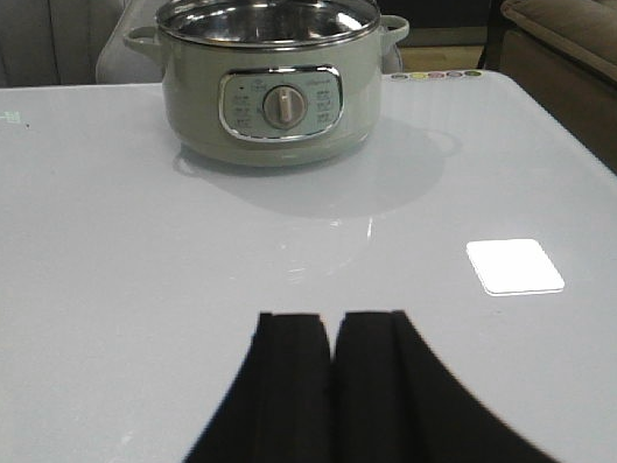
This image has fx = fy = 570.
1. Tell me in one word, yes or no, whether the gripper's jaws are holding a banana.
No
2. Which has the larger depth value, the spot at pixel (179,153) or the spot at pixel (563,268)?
the spot at pixel (179,153)
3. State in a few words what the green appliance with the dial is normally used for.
Cooking food
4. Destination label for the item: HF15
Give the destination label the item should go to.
HF15
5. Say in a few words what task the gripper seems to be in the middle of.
Approaching items on a tabletop
